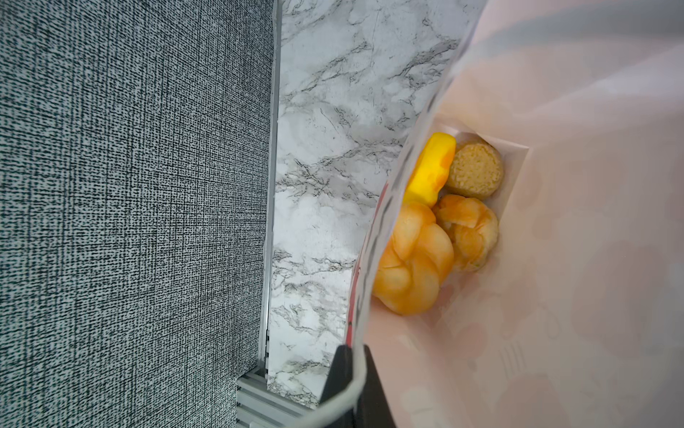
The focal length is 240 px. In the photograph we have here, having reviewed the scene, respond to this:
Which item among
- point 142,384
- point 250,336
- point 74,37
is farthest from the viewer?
point 250,336

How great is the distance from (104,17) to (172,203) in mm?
197

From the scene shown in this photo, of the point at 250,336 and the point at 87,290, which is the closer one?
the point at 87,290

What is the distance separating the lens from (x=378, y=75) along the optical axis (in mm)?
343

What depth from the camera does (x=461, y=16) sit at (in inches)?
11.87

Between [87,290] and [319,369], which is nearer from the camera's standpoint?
[87,290]

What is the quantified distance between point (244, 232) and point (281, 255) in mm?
94

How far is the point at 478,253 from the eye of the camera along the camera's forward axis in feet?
0.641

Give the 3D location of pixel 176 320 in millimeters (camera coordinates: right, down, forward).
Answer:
(-237, 144, 350)

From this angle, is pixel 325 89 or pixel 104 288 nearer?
pixel 104 288

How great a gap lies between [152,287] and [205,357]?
14.4 cm

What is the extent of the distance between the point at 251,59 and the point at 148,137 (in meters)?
0.230

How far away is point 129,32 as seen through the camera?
0.289m

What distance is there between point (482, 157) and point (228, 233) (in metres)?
0.387

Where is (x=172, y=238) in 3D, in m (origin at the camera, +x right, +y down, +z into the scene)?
(-0.235, 0.033, 0.342)

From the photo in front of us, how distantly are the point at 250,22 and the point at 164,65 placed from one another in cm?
19.1

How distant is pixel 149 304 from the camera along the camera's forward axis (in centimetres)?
31.9

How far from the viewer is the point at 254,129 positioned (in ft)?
1.506

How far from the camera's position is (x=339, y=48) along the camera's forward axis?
1.209ft

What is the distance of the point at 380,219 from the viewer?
9.3 cm

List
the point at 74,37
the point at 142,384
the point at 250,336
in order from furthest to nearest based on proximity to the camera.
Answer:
the point at 250,336 → the point at 142,384 → the point at 74,37

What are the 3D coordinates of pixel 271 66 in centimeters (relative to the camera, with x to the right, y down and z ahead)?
(-13.9, -27.3, 48.8)

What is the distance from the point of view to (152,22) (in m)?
0.308
